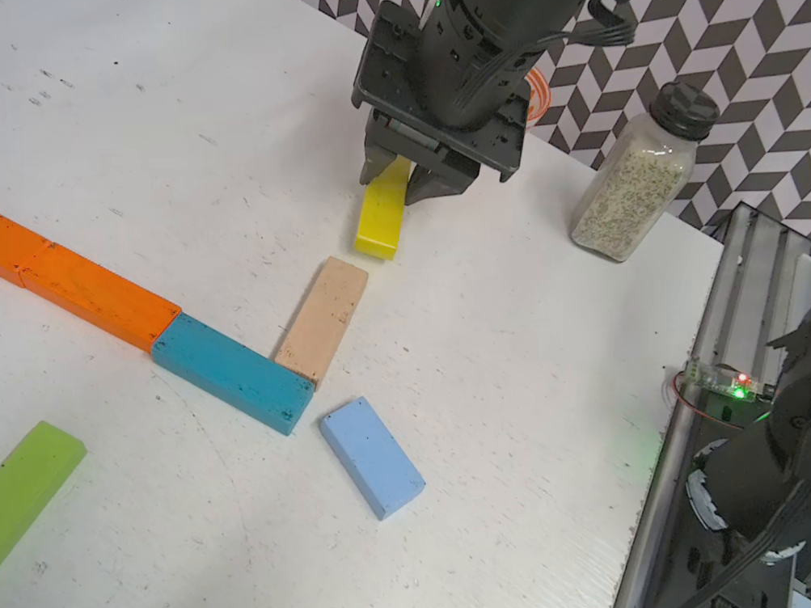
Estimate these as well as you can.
distance the yellow block near (382, 217) to the spice jar near (633, 183)	7 inches
the yellow block near (382, 217) distance to camera	15 inches
gripper opening for the spice jar near (633, 183)	2 inches
